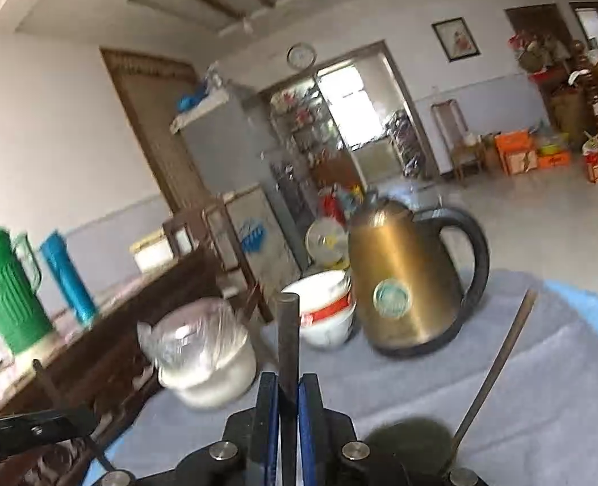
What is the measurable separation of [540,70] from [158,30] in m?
4.55

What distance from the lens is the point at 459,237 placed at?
247.1 cm

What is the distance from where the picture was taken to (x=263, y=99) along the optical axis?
444.3cm

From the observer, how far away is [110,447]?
0.50 metres

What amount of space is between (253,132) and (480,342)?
279.0cm

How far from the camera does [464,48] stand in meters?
3.64

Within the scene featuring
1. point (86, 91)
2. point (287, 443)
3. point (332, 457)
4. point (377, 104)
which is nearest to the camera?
point (332, 457)

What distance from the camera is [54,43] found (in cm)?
179.9

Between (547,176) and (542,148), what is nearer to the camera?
(547,176)

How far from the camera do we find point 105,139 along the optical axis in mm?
2118

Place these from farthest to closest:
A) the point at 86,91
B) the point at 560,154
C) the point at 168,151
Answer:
the point at 560,154
the point at 168,151
the point at 86,91

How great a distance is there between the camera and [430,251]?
0.45 meters

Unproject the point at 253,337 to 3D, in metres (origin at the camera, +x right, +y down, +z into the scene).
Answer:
(-0.100, 0.208, 0.745)

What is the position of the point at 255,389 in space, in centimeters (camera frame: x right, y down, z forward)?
(-7.2, 24.5, 54.7)

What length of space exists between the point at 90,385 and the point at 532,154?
4301mm

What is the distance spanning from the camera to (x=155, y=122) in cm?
274.8

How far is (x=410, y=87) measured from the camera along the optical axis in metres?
4.00

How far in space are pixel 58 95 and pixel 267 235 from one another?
1.84 metres

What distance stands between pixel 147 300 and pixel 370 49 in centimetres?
433.8

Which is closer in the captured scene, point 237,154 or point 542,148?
point 237,154

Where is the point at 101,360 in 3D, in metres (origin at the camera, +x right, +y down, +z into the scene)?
(-0.395, 0.225, 0.589)

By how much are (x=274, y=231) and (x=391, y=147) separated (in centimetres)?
269.1
